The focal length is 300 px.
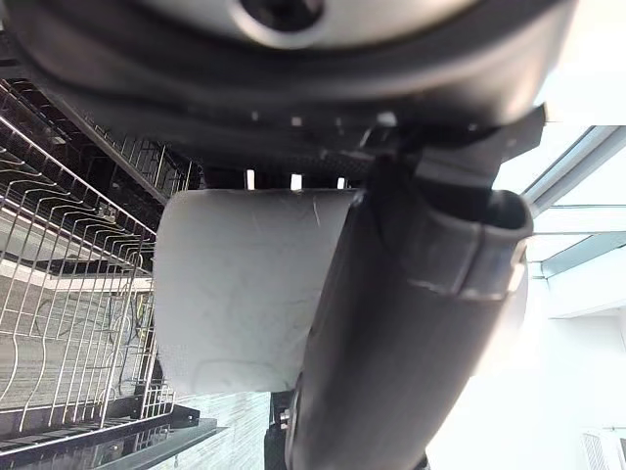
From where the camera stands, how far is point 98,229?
19.96 inches

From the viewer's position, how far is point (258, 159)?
7.3 cm

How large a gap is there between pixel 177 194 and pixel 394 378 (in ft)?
0.265

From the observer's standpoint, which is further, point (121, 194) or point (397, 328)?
point (121, 194)

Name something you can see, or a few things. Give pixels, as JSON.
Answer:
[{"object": "wire rack", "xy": [59, 322]}]

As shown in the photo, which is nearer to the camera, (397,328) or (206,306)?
(397,328)

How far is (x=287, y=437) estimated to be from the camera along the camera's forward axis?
0.085m

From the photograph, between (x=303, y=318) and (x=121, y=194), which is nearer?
(x=303, y=318)

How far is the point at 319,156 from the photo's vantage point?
2.55 inches

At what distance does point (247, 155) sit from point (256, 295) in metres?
0.039

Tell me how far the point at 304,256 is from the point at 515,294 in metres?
0.063

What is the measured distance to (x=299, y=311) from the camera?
0.085m

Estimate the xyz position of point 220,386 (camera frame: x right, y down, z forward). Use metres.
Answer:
(-0.031, 0.042, 0.089)

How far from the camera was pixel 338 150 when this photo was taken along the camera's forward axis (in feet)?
0.197

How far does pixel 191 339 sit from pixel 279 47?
3.02 inches

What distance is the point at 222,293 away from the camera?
8.6cm

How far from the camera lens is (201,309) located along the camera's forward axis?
8.5cm

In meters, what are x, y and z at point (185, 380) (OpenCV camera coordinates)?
(-0.042, 0.040, 0.088)
